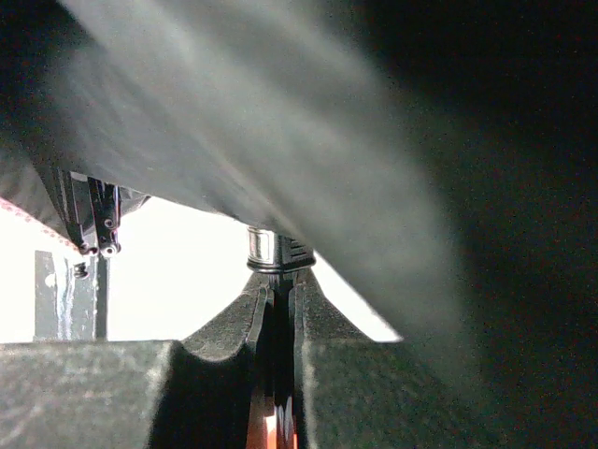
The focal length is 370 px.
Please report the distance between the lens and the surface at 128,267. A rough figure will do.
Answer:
290 mm
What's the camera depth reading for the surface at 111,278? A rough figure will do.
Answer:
306 mm
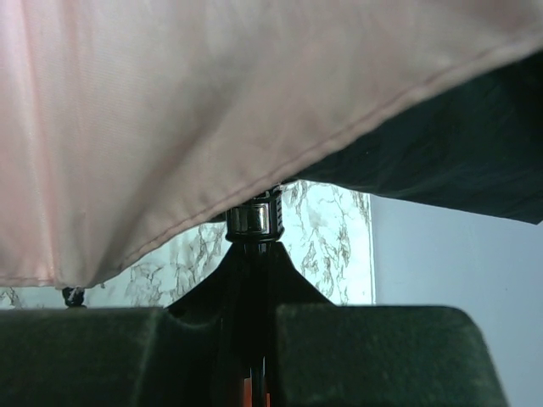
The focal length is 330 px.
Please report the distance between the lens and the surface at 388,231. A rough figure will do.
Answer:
781 mm
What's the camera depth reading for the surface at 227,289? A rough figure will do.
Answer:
90 mm
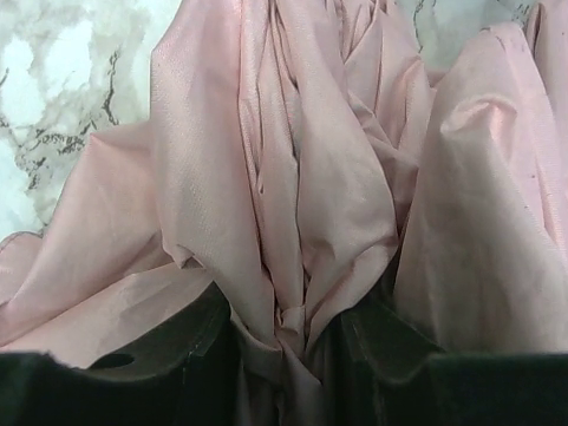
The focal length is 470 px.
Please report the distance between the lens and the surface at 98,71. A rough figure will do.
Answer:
153 mm
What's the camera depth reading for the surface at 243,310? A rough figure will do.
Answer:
101 mm
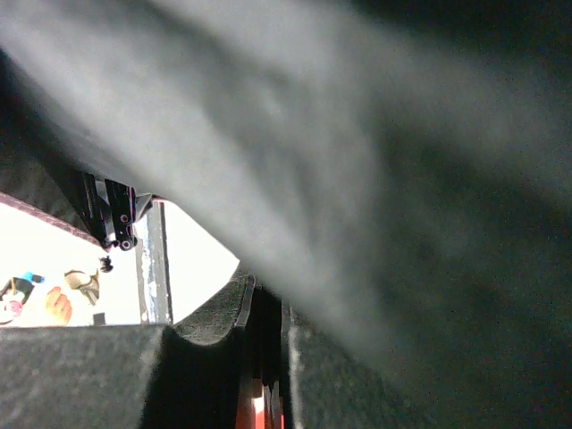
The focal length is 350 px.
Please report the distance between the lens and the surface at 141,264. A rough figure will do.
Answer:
441 mm
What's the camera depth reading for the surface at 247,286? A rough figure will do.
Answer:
103 mm
